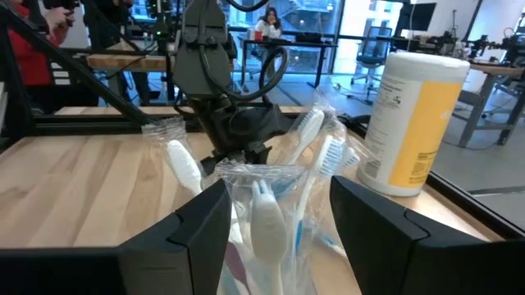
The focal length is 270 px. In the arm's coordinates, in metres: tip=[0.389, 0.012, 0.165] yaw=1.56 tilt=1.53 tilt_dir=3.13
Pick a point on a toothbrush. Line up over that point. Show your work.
Toothbrush: pixel (314, 122)
Where the gripper would land: below the picture
Offset right in the picture: about 0.032 m
Offset up in the picture: about 0.113 m
Picture right, in the arm's axes = (cos(yaw), sin(yaw)) = (cos(1.56), sin(1.56)) = (0.011, 1.000)
Picture up, in the arm's axes = (-sin(yaw), cos(yaw)) = (-1.000, 0.011)
Move = offset right * picture right + offset up * picture up = 0.032 * (0.011, 1.000) + 0.113 * (-1.000, 0.011) = (-0.113, 0.033) m
Target = tip + move = (0.389, 0.012) + (-0.113, 0.033) = (0.276, 0.045) m
Length of the move = sqrt((-0.113)^2 + 0.033^2) = 0.118 m
Already lined up (within 0.02 m)? 0.118 >= 0.02, so no
